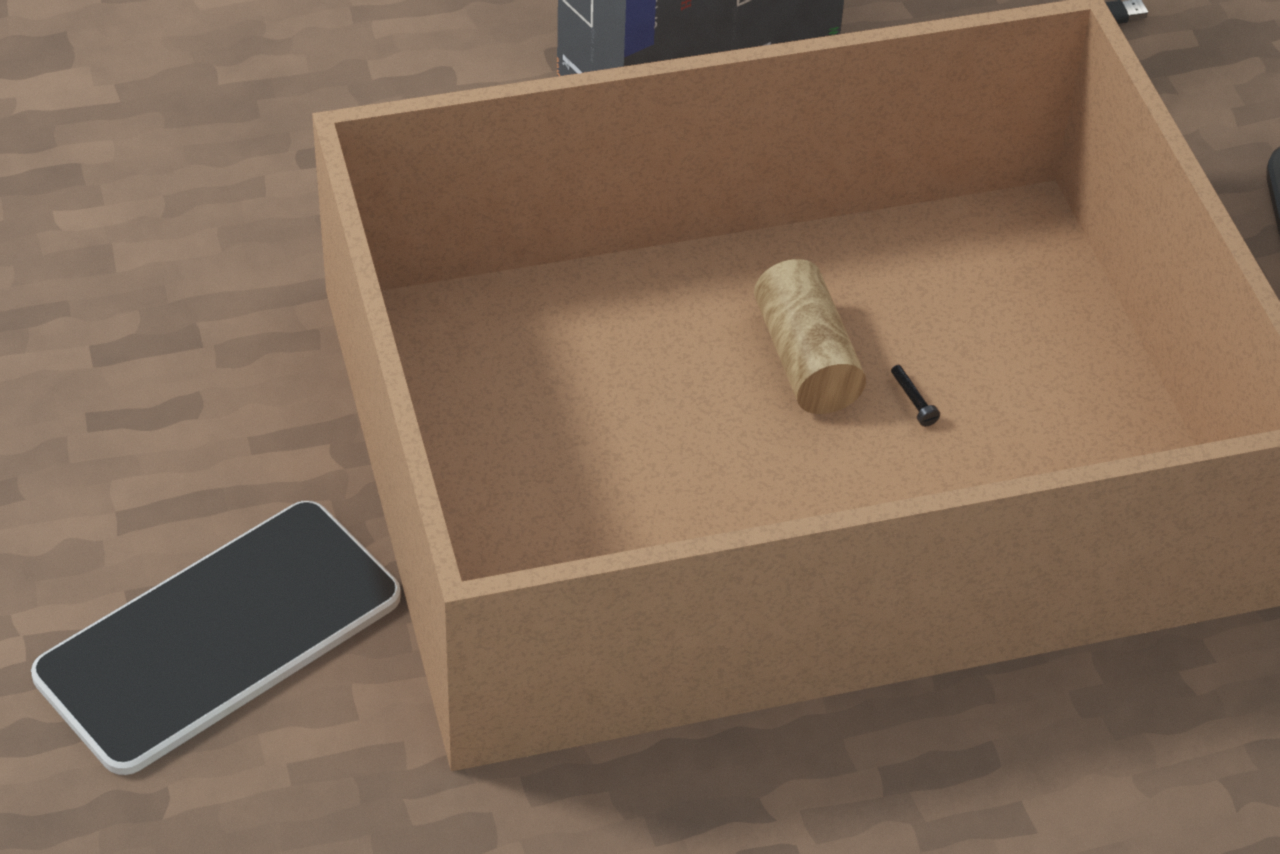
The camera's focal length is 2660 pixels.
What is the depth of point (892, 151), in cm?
136.5
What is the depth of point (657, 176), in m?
1.334
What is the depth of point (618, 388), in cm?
130.4
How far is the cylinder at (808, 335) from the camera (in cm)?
134.7
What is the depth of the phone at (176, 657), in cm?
122.5
